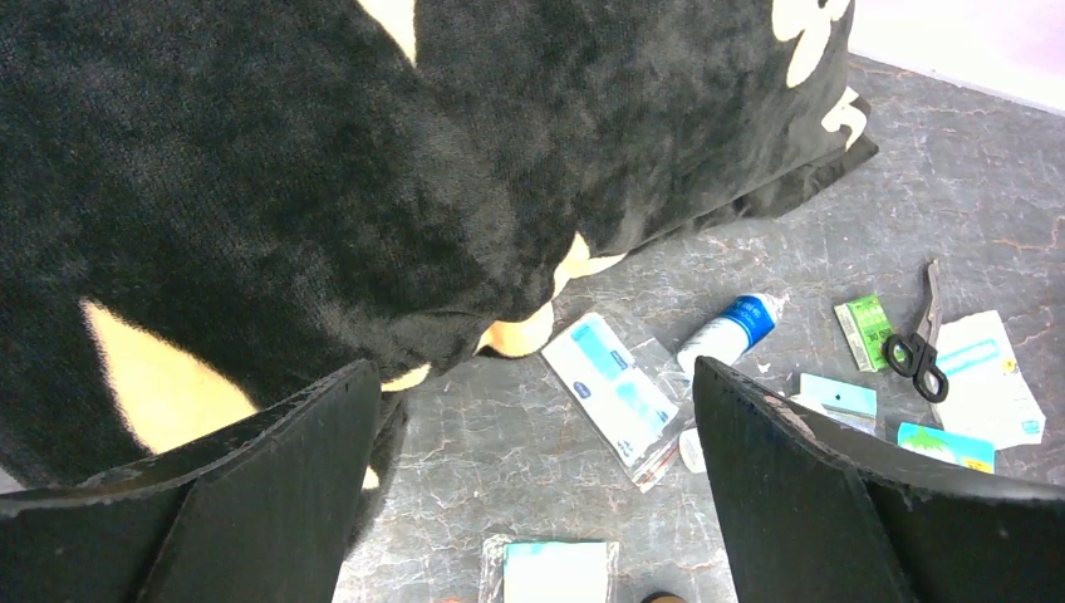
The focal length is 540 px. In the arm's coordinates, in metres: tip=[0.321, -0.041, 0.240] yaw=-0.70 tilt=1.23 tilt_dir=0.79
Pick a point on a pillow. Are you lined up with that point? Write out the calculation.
Pillow: at (314, 165)
Spot straight below the gripper: (465, 444)
Offset right in the picture ≈ -0.074 m
Offset up in the picture ≈ 0.083 m
Picture right, in the arm's axes = (cos(yaw), sin(yaw)) = (cos(-0.70), sin(-0.70)) = (0.765, -0.644)
Picture up, in the arm's axes = (-sin(yaw), cos(yaw)) = (0.644, 0.765)
Move = offset right · picture right + offset up · picture up = -0.074 · (0.765, -0.644) + 0.083 · (0.644, 0.765) = (-0.003, 0.111) m
Target = tip + move = (0.321, -0.041) + (-0.003, 0.111) = (0.318, 0.070) m
Length of the move = √((-0.003)² + 0.111²) = 0.111 m
Lined up (within 0.02 m)? 0.111 ≥ 0.02, so no
